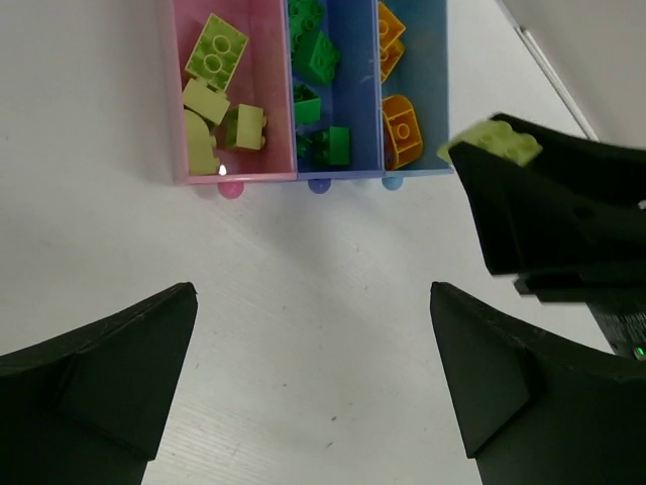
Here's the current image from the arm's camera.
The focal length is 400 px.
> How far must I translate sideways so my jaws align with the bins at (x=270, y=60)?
1.4 inches left
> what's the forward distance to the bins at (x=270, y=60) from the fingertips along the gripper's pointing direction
Approx. 8.2 inches
